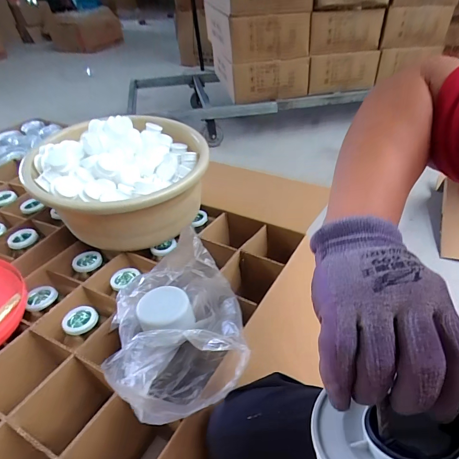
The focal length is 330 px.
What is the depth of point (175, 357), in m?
0.51
